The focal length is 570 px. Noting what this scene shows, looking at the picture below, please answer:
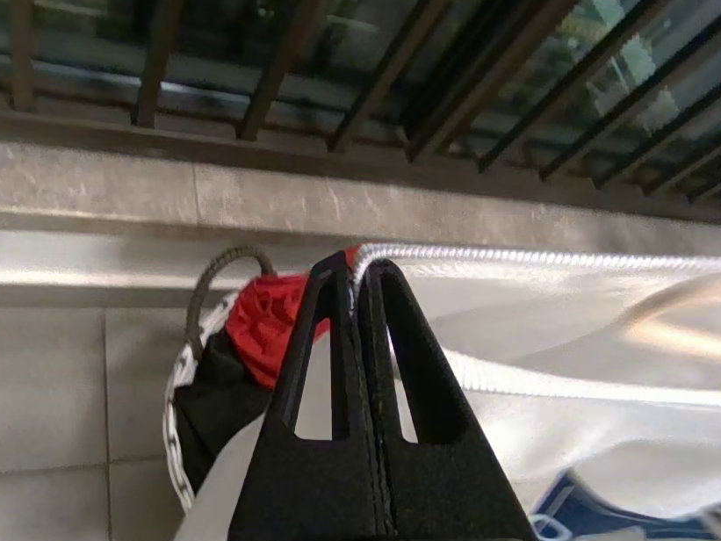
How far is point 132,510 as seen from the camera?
0.70 metres

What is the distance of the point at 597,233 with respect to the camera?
1051 mm

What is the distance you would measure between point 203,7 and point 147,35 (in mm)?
67

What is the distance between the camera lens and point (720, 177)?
1.15 meters

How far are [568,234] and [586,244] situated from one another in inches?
1.71

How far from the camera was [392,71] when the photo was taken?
0.67 metres

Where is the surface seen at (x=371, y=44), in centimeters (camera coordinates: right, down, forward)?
(1.2, -26.8, 69.1)

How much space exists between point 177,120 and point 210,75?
6.6 centimetres

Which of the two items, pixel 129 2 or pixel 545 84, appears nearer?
pixel 129 2

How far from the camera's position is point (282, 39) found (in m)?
0.61

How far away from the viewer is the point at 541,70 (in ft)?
2.52

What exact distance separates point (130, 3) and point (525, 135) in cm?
54.2

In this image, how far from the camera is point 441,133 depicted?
2.582 ft

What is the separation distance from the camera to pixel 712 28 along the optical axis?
0.76 m

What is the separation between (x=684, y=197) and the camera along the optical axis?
1.17 meters

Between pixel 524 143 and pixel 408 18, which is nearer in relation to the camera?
pixel 408 18

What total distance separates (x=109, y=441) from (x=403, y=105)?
24.24 inches

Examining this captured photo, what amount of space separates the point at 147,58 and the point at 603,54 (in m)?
0.55

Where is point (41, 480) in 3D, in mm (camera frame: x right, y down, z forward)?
(-403, 266, 670)

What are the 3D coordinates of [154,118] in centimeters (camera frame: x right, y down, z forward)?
(-23.8, -17.6, 64.2)

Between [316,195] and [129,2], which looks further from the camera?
[316,195]
